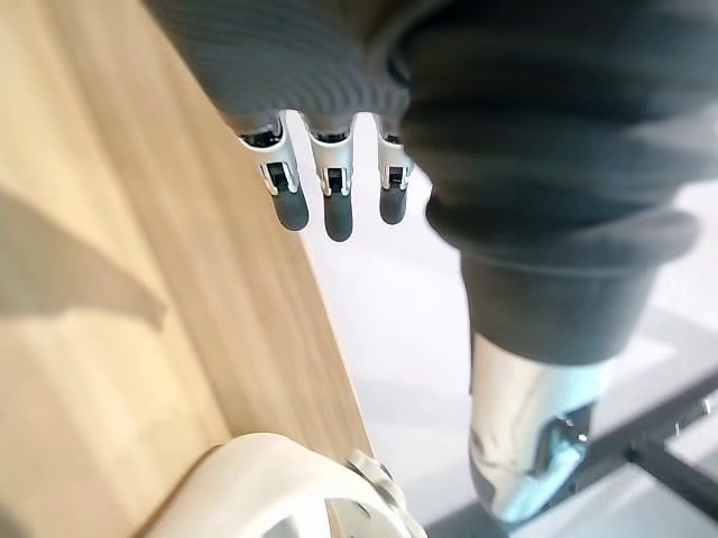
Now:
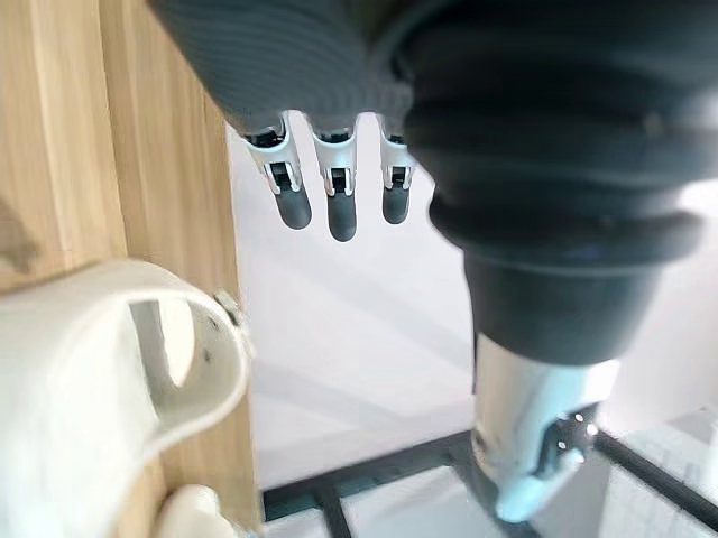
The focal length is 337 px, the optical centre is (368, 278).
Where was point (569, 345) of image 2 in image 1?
on the gripper
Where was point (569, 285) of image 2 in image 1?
on the gripper
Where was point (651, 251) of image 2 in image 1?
on the gripper
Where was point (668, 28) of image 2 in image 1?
on the gripper
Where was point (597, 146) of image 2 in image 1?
on the gripper
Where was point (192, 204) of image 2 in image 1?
[214, 169]
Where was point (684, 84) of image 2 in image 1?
on the gripper
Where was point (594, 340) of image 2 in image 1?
on the gripper
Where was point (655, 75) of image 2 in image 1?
on the gripper
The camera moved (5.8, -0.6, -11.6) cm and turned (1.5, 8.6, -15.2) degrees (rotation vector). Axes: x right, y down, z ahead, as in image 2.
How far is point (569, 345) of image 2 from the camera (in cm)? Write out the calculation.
Same point in image 1: it moves with the camera, so can't triangulate
Depth ~ 5.6 cm
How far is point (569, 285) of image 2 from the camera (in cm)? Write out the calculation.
Same point in image 1: it moves with the camera, so can't triangulate
Depth ~ 5.1 cm
